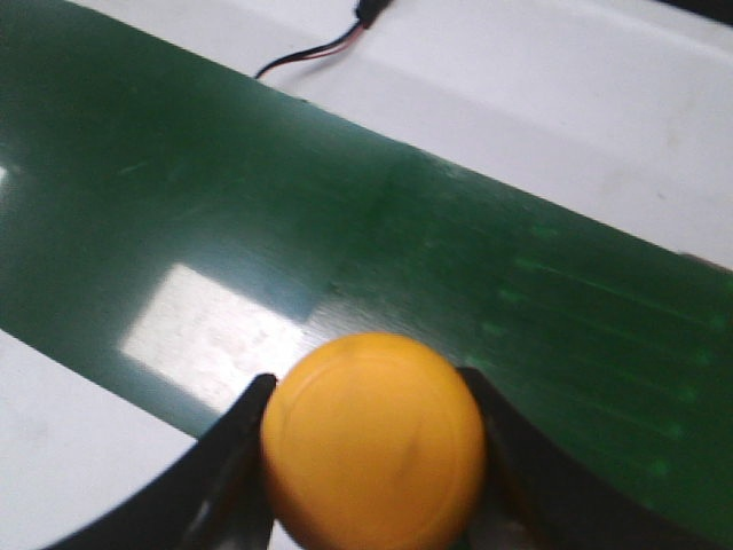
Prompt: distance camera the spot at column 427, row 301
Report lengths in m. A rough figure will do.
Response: 0.23 m

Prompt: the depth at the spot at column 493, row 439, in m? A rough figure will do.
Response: 0.09 m

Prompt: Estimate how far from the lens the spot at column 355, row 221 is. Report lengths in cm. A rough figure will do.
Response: 24 cm

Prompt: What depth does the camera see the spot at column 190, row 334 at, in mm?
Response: 232 mm

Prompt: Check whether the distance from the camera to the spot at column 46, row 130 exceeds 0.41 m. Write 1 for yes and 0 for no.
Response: 0

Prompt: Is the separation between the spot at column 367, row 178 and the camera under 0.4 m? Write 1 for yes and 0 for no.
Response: 1

